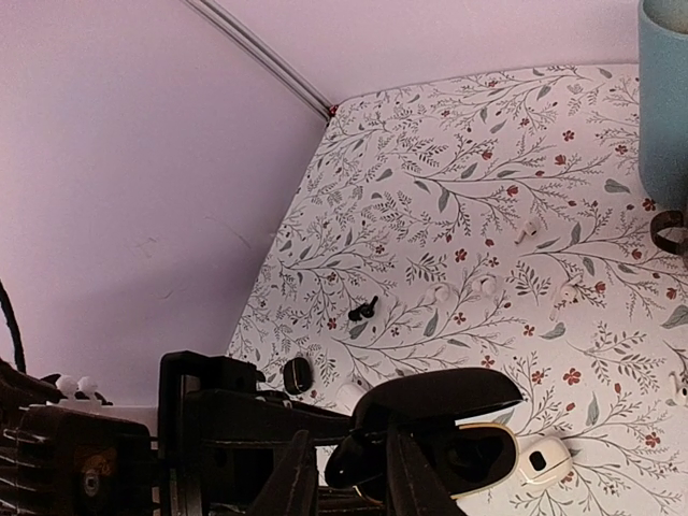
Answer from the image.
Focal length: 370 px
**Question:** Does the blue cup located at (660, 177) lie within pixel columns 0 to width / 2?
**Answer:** no

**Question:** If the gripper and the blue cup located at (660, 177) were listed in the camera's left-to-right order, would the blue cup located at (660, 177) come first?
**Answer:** no

